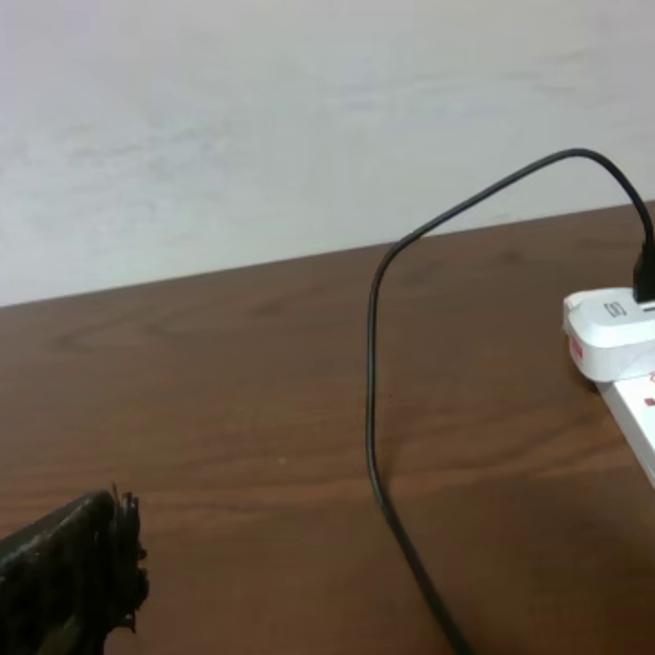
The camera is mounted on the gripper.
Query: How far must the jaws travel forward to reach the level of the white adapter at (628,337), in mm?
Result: Approximately 236 millimeters.
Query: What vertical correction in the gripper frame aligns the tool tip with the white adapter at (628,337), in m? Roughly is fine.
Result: Down by 0.08 meters.
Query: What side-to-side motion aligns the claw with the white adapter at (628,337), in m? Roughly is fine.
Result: Right by 0.13 meters.
